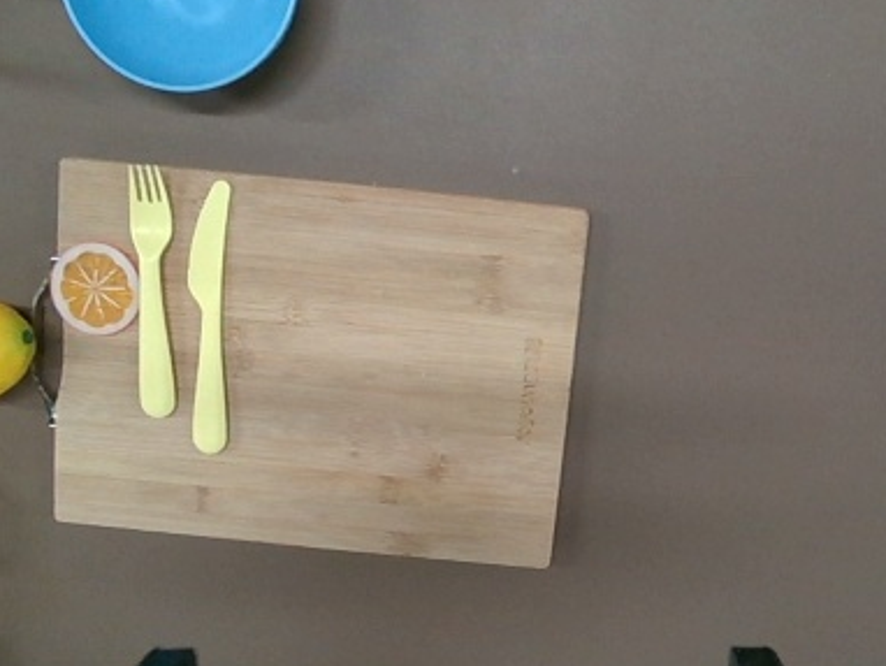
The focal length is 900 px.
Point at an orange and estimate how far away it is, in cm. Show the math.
Pixel: (93, 281)
Endpoints: (95, 242), (95, 333)
Size in the image = 333 - 242 = 91 px
Physical size ≈ 5.7 cm
Depth = focal length · physical size / size in the image = 900 · 5.7 / 91 = 56.4 cm
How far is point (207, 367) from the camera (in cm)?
57.0
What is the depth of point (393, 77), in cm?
55.7
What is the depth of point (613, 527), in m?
0.605
